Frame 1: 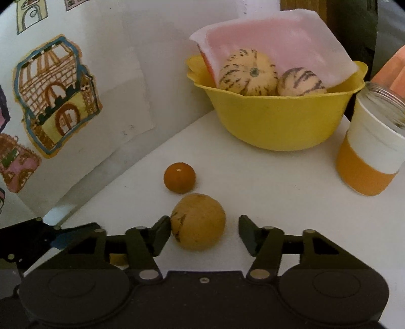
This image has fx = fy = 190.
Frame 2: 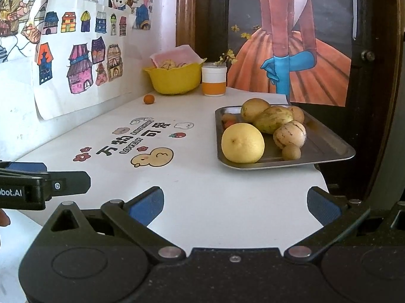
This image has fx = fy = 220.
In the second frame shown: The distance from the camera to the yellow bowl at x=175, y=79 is 655mm.
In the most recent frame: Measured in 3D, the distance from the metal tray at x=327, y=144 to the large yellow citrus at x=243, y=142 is 172mm.
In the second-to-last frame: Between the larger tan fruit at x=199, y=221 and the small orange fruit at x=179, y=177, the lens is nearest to the larger tan fruit.
